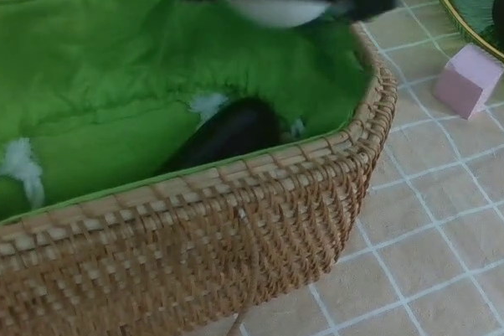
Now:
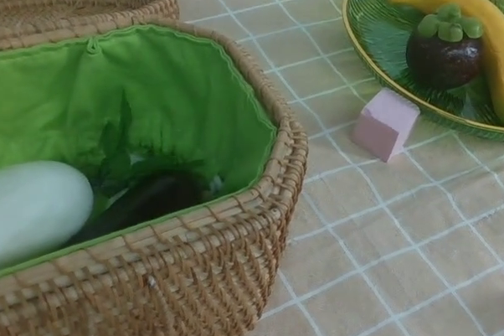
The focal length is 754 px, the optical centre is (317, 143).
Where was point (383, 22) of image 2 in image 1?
out of view
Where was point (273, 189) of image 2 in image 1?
[362, 134]
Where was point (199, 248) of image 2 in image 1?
[288, 186]
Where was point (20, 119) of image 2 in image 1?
[114, 50]
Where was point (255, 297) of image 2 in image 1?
[335, 241]
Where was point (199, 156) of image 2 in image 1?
[283, 98]
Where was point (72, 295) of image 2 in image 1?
[167, 220]
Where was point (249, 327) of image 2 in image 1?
[326, 269]
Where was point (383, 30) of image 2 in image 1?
out of view
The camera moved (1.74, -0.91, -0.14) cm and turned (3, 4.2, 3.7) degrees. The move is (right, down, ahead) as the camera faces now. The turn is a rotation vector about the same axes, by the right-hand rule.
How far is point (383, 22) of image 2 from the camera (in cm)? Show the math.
Match in image 1: out of view, so can't triangulate
Depth ≈ 70.0 cm
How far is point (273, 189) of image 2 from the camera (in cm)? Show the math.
Match in image 1: (362, 134)
Lens distortion: small
Without the rotation = (362, 134) rotated by (-3, -4.2, -3.7) degrees = (307, 172)
Parallax in x = 307 - 273 = 34 px
Pixels from centre = 307 - 317 = -10 px
Depth = (focal length · move right - pixels from centre · move ahead) / parallax = (754 · 1.74 - (-10) · (-0.14)) / 34 = (1311.96 - 1.4) / 34 = 1310.56 / 34 = 38.5 cm
